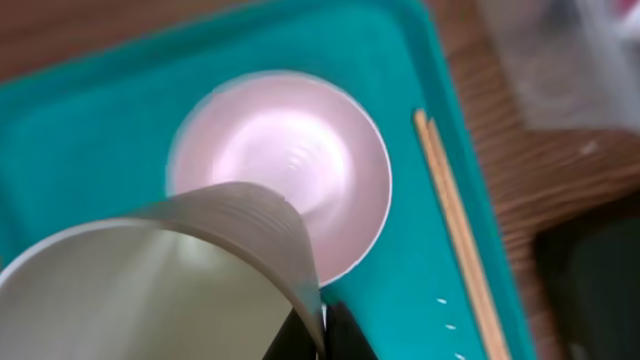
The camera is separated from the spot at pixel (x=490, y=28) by 25.5cm.
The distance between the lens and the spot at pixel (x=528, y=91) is 25.9cm.
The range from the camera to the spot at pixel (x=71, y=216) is 23.5cm.
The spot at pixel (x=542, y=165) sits 26.3cm from the camera.
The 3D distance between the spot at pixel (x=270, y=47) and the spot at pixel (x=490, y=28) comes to 15.3cm.
